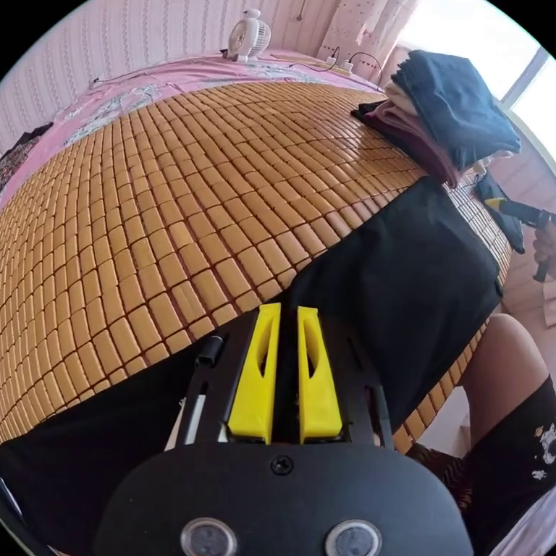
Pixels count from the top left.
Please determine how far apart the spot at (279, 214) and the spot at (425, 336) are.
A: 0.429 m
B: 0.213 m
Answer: B
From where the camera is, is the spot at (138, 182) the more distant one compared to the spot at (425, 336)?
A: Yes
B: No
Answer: A
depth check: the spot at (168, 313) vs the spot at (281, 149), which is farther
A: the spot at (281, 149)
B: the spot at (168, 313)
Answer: A
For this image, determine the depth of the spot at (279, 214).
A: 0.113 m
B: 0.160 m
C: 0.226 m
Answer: C
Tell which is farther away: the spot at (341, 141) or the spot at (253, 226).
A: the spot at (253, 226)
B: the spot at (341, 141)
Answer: B
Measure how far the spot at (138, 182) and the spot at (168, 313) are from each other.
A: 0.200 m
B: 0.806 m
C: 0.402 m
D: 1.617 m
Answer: A
